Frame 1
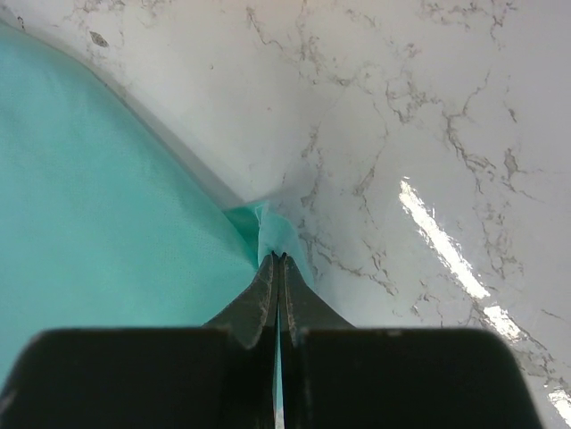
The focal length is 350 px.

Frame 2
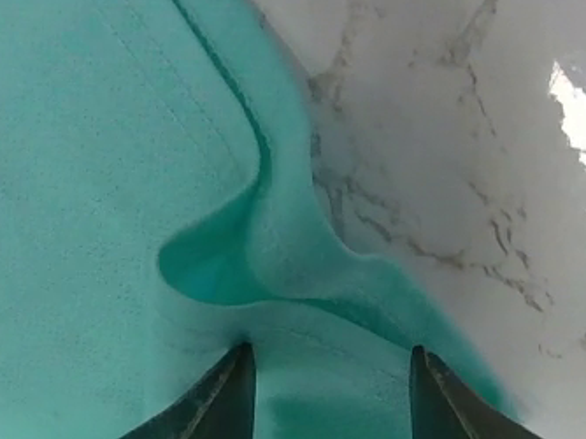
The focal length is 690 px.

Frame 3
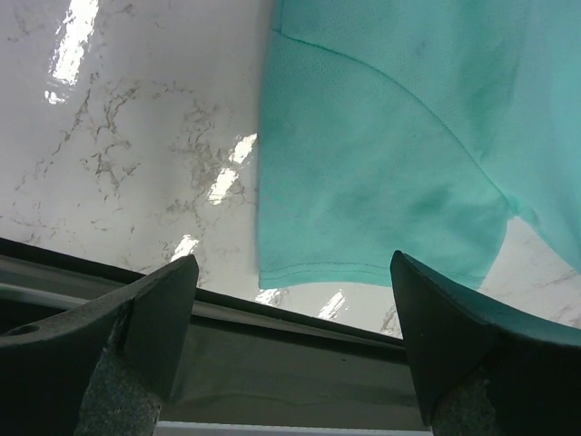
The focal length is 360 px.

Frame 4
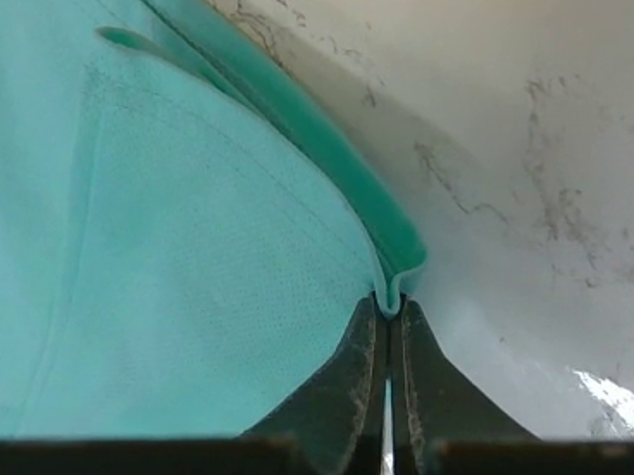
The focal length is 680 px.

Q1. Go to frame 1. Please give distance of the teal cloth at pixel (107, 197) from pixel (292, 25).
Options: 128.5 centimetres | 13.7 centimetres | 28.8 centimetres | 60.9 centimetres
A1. 13.7 centimetres

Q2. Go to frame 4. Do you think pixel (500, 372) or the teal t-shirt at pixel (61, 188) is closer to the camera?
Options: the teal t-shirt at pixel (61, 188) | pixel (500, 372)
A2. pixel (500, 372)

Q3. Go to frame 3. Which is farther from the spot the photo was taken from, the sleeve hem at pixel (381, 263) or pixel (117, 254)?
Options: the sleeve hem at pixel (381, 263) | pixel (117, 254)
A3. the sleeve hem at pixel (381, 263)

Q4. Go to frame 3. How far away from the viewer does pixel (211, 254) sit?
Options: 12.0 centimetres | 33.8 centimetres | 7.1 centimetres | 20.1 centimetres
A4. 20.1 centimetres

